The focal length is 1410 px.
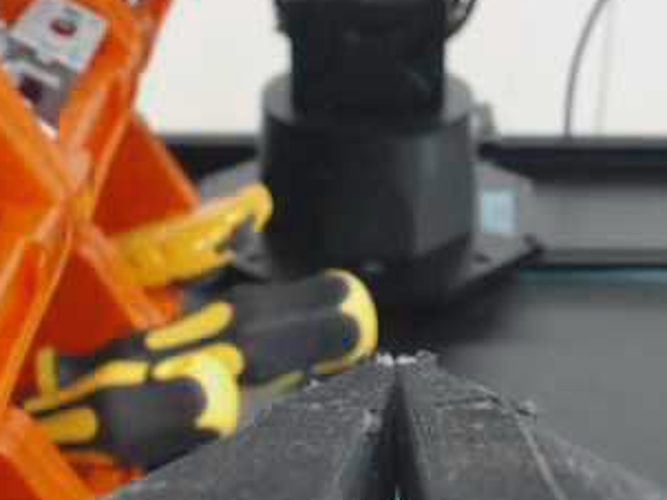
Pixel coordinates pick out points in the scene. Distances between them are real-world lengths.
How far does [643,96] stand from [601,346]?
4.831ft

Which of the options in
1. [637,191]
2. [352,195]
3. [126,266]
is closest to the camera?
[126,266]

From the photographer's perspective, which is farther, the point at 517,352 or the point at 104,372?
the point at 517,352

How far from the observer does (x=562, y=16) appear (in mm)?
2077

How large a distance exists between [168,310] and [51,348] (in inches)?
2.53

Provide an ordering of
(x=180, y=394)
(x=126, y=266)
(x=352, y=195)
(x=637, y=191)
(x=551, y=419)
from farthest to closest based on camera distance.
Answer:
1. (x=637, y=191)
2. (x=352, y=195)
3. (x=551, y=419)
4. (x=126, y=266)
5. (x=180, y=394)

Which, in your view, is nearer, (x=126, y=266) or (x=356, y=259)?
(x=126, y=266)

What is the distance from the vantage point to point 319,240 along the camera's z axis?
0.805m

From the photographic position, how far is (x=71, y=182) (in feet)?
1.071

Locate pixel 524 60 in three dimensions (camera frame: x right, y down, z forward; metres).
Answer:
(0.285, -0.282, 2.106)

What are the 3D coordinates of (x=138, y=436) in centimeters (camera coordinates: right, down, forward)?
(-5.2, 5.0, 37.9)

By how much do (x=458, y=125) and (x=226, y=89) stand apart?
1365 mm

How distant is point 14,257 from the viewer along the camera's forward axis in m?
0.286

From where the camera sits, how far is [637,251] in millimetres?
832

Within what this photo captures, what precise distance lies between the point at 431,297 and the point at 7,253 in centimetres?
50.2

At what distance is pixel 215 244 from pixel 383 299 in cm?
30.1

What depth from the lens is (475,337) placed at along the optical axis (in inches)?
30.23

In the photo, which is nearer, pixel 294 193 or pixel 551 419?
pixel 551 419

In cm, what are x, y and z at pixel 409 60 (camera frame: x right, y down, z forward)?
(4.3, -10.7, 80.2)

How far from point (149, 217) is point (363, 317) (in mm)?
159

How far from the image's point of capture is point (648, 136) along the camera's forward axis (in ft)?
3.240

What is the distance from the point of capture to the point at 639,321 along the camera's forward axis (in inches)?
30.69

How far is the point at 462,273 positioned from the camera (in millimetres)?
792
